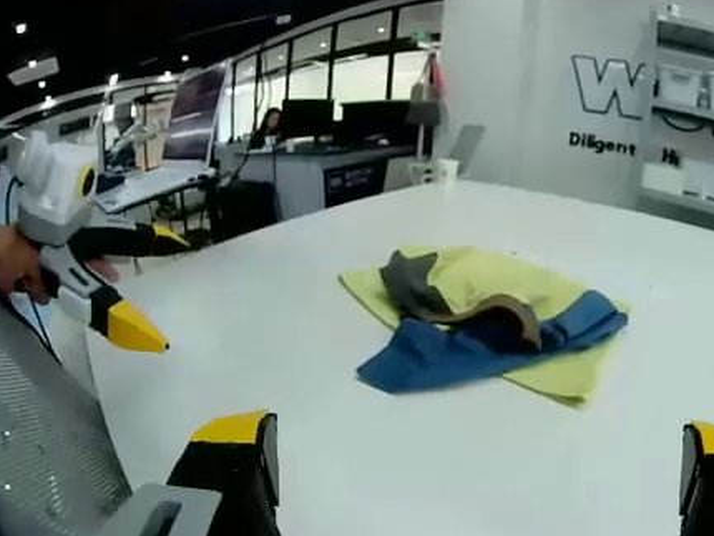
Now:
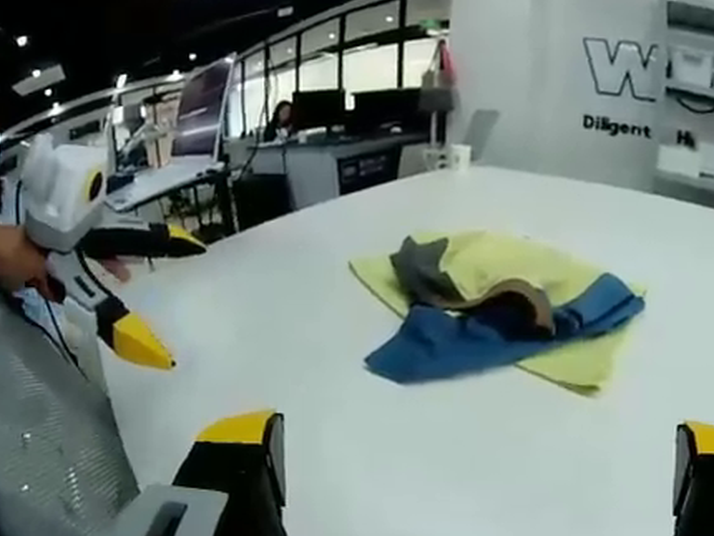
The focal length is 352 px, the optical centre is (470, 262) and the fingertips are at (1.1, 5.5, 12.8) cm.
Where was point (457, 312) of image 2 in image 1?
[446, 326]
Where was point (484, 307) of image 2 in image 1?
[472, 321]
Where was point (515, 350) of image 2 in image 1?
[502, 363]
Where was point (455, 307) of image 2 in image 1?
[444, 321]
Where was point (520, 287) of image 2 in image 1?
[508, 303]
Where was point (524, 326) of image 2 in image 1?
[511, 339]
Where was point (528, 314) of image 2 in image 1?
[516, 328]
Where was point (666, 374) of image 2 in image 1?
[650, 386]
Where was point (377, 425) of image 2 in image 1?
[369, 433]
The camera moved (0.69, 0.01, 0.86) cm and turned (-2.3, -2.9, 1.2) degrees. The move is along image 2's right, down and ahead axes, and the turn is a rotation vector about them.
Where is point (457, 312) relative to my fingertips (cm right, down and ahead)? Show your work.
Match in image 1: (446, 326)
Lens distortion: small
Without the rotation = (446, 326) rotated by (2.3, 2.9, -1.2) degrees = (465, 312)
Shift in x = 465 - 457 = 8 px, too small to triangulate
Depth ≈ 33.9 cm
Right of the camera = (x - centre x) · depth / focal length = (457 - 470) · 33.9 / 352 = -1.3 cm
Down from the camera = (y - centre y) · depth / focal length = (312 - 262) · 33.9 / 352 = 4.8 cm
Offset = (right, down, depth) - fingertips = (-1.3, 4.8, 33.9) - (1.1, 5.5, 12.8) = (-2.4, -0.7, 21.1) cm
Between the fingers? no
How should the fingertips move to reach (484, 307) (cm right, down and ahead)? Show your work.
Match in image 1: (472, 321)
Lens distortion: small
Without the rotation = (472, 321) rotated by (2.3, 2.9, -1.2) degrees = (491, 306)
Shift in x = 491 - 484 = 7 px, too small to triangulate
Depth ≈ 32.9 cm
Right of the camera = (x - centre x) · depth / focal length = (484 - 470) · 32.9 / 352 = 1.3 cm
Down from the camera = (y - centre y) · depth / focal length = (307 - 262) · 32.9 / 352 = 4.2 cm
Offset = (right, down, depth) - fingertips = (1.3, 4.2, 32.9) - (1.1, 5.5, 12.8) = (0.2, -1.3, 20.1) cm
Between the fingers? no
